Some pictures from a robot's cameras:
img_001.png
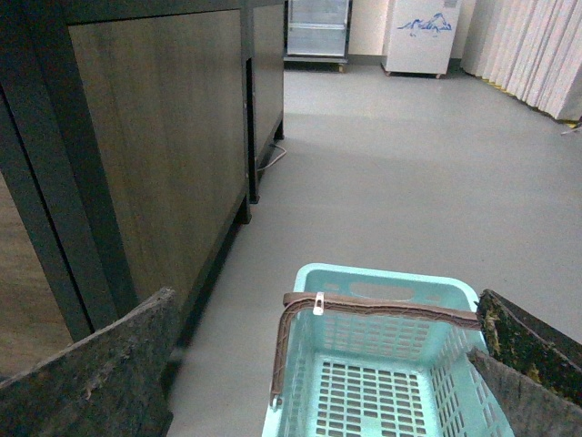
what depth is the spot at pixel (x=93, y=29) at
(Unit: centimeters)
32
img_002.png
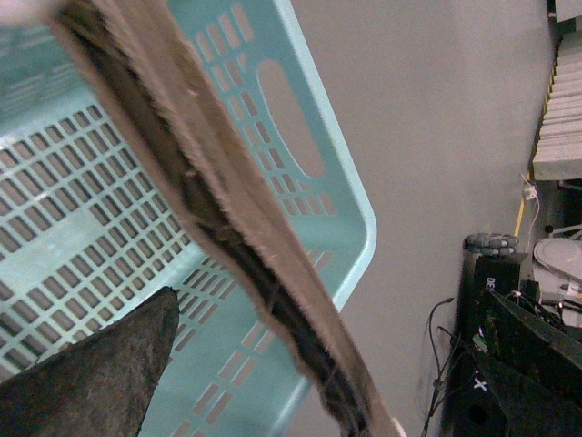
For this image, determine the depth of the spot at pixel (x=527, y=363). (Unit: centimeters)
8
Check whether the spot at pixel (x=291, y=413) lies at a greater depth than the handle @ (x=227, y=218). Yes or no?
Yes.
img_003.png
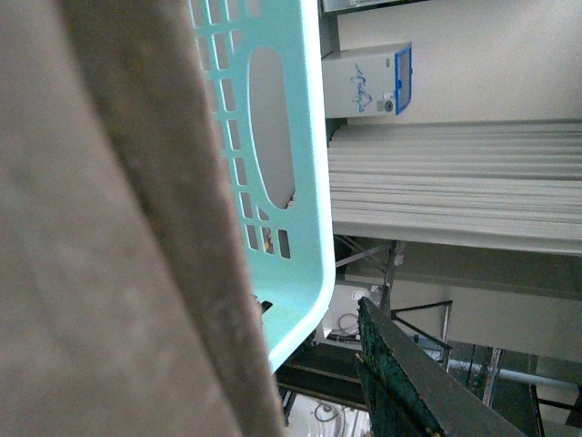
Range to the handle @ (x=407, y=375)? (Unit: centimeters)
7
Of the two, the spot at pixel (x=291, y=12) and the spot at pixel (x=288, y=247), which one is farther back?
spot at pixel (x=288, y=247)
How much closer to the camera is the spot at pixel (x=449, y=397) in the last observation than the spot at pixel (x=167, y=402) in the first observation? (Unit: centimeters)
55
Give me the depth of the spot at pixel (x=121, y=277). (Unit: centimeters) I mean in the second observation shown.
36
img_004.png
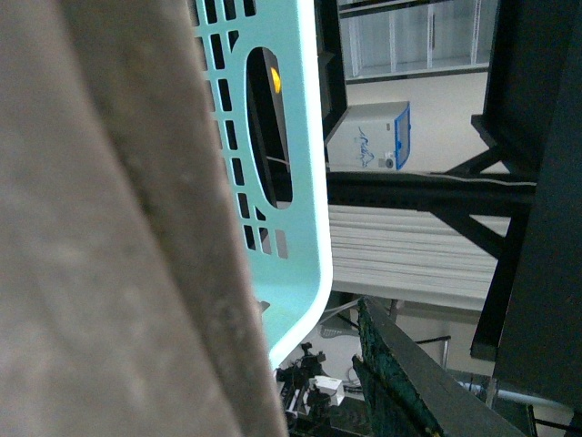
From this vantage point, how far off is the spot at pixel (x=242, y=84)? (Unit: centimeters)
25
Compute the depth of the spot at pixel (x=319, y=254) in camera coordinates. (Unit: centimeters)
26
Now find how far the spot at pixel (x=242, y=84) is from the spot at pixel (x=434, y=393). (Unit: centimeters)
23
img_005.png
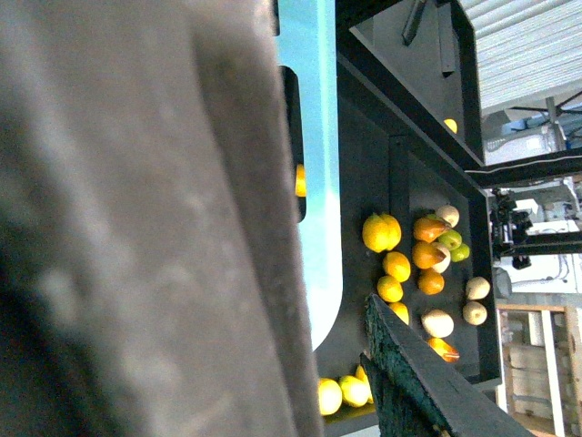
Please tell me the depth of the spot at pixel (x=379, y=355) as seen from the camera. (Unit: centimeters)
8
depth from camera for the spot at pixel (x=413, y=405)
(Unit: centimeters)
7
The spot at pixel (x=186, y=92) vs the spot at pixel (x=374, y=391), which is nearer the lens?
spot at pixel (x=186, y=92)
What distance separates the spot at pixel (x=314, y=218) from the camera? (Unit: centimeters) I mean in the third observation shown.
26
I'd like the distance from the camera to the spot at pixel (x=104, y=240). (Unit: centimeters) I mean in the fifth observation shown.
5
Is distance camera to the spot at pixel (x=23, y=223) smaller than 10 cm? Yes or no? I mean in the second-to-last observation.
Yes.
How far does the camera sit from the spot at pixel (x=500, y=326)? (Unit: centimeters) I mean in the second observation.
9
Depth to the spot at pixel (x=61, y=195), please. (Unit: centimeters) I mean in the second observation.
33
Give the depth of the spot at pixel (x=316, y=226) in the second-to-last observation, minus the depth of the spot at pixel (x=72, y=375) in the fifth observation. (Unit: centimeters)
20
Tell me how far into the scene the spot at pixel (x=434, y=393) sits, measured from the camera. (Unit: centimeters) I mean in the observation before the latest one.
7
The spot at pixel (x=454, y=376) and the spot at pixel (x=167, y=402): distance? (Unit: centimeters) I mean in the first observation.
47
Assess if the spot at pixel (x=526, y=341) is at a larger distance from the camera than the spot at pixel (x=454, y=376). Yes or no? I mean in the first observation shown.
No.
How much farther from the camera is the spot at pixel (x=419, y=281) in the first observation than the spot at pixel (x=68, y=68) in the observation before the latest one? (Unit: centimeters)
50
